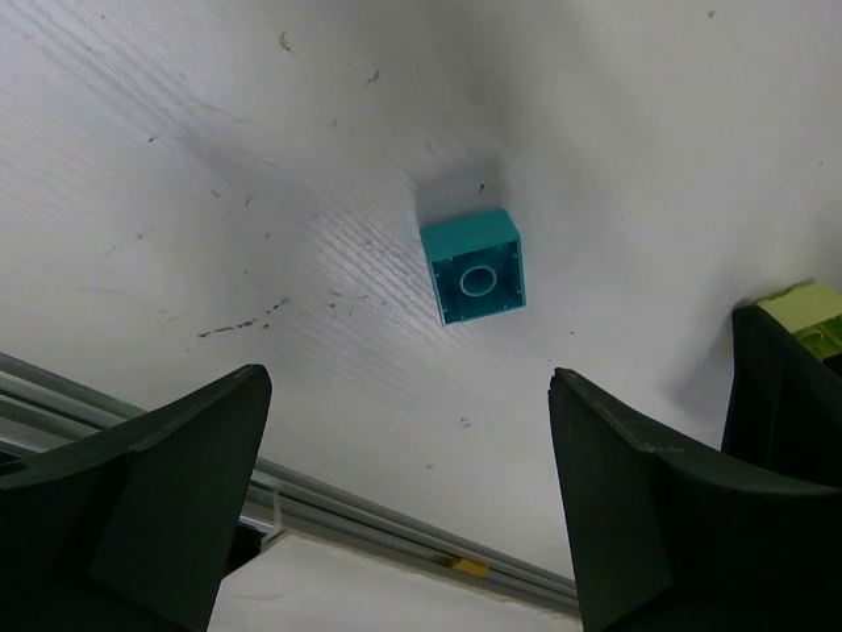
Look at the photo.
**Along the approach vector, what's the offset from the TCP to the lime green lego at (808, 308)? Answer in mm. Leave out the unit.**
65

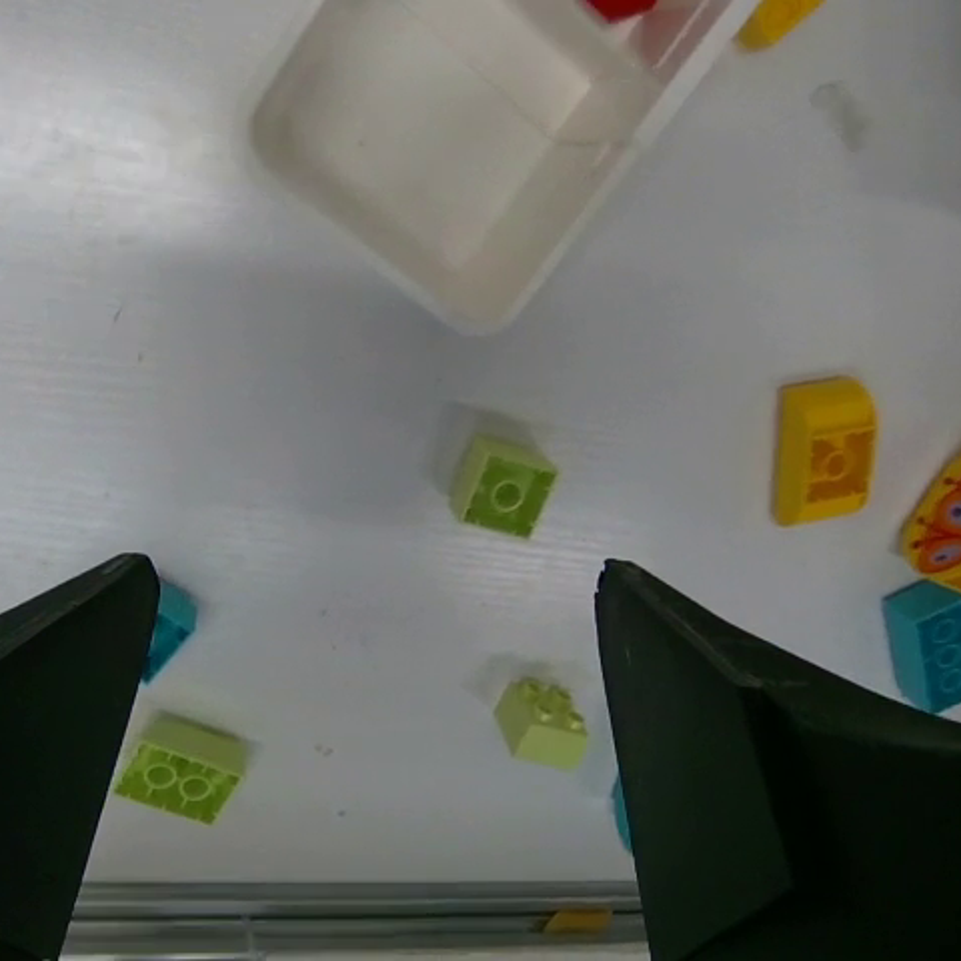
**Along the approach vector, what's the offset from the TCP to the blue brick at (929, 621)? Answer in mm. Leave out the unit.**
104

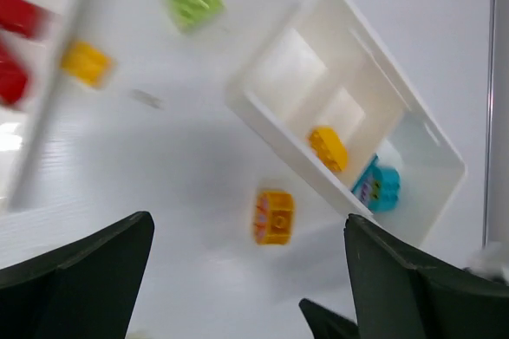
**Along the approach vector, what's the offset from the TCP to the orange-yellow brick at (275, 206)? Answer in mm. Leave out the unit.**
144

